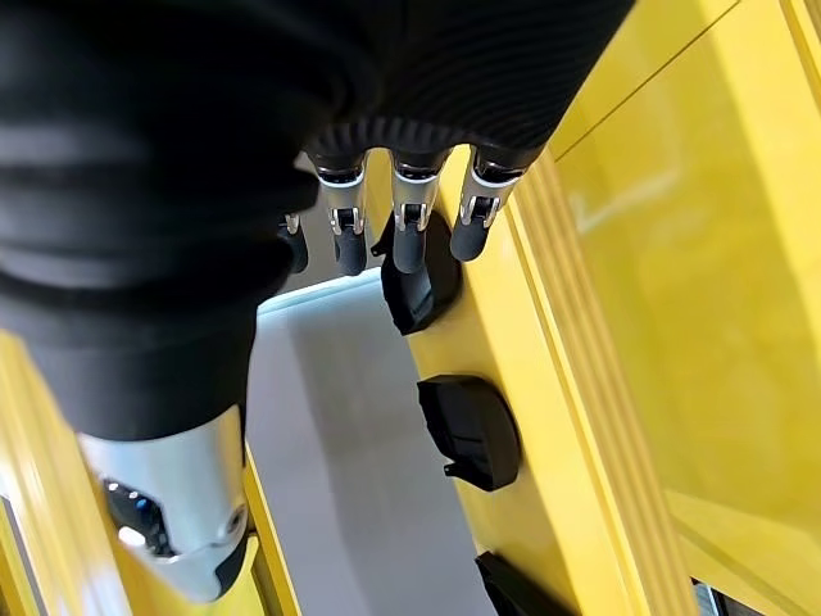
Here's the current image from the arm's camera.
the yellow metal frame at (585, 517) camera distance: 35 cm
